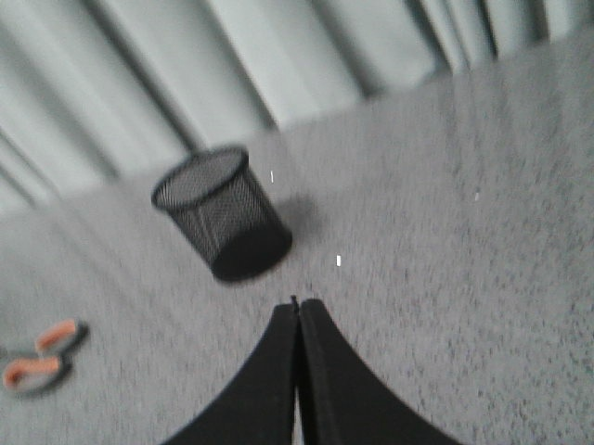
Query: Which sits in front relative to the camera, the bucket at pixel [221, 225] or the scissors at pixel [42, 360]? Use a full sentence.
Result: In the depth comparison of the bucket at pixel [221, 225] and the scissors at pixel [42, 360], the closer one is the bucket.
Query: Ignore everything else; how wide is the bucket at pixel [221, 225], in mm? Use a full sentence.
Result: From the image, the width of the bucket at pixel [221, 225] is estimated at 73 mm.
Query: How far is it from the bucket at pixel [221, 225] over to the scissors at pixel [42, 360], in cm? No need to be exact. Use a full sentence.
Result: The scissors at pixel [42, 360] lies at a distance from the bucket at pixel [221, 225] of about 22 cm.
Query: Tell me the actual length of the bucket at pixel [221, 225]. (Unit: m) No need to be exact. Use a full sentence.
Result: Based on the photo, the length of the bucket at pixel [221, 225] is estimated at 0.12 m.
